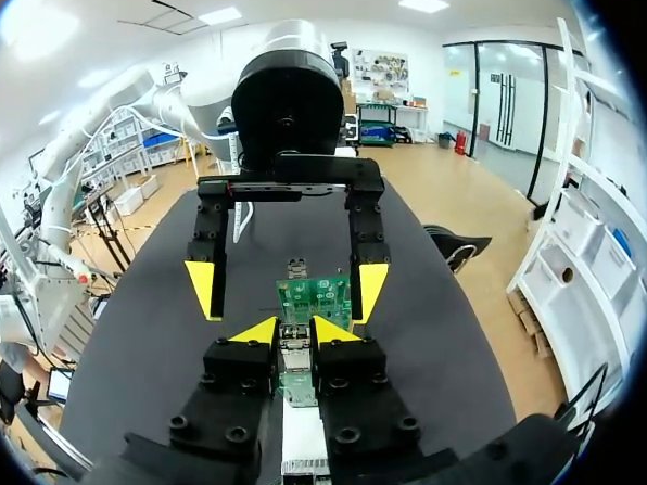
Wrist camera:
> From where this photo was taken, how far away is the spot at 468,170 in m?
2.84 metres
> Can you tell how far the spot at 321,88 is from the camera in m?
0.10 metres
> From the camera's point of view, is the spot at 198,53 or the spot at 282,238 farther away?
the spot at 198,53
